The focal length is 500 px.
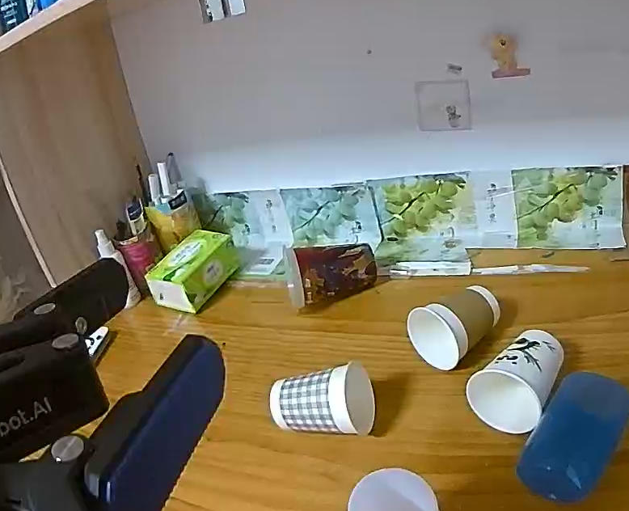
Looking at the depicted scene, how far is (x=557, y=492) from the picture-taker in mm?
318

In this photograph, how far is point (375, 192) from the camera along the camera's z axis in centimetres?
73.2

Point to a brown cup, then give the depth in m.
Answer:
(453, 326), 0.471 m

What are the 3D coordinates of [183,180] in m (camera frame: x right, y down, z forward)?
(-0.240, -0.126, 0.873)

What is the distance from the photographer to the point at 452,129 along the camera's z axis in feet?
2.079

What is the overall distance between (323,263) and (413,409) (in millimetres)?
229

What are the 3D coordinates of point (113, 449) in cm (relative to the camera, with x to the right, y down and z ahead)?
(-3.9, 3.6, 8.4)

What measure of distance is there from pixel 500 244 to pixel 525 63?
0.256 m

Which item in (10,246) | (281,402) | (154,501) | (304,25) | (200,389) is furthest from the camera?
(10,246)

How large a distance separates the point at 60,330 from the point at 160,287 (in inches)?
24.77

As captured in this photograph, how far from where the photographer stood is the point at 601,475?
30.5 cm

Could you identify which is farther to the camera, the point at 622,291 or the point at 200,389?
the point at 622,291

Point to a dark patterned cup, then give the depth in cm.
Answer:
(331, 273), 63.4 cm

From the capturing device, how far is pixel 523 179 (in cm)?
62.9

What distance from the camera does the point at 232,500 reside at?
429 millimetres

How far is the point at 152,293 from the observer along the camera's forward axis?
0.756 metres

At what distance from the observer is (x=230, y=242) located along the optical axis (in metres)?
0.778

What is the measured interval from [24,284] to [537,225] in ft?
2.655

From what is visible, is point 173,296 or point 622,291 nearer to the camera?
point 622,291

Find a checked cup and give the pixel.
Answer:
(323, 399)

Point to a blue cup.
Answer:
[576,435]
